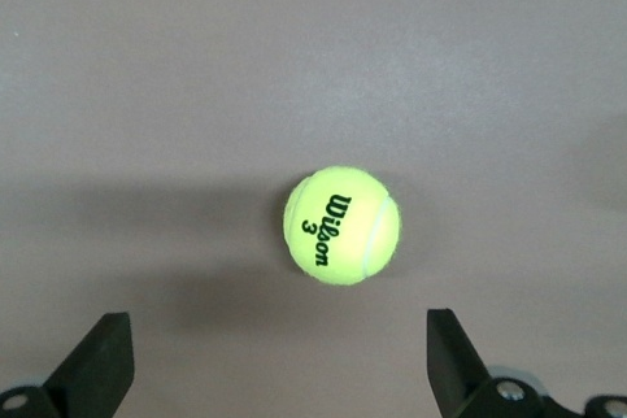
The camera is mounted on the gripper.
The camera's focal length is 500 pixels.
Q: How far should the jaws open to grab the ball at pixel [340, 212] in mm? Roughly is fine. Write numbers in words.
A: sixty-five millimetres
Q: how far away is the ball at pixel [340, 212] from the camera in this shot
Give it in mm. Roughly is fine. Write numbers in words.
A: two hundred seventy-two millimetres
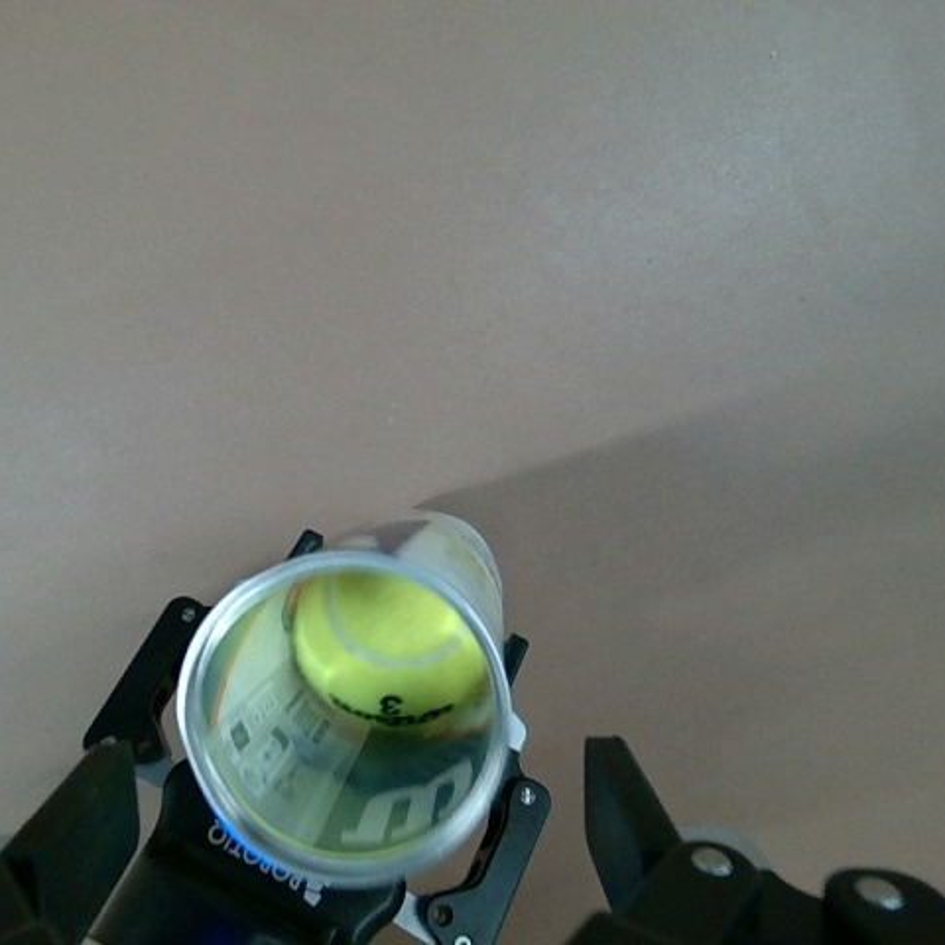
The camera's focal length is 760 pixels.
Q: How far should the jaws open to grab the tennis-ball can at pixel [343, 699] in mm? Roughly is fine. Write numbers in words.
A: sixty-nine millimetres
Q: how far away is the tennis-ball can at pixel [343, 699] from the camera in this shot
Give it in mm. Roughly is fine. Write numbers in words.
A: two hundred nine millimetres
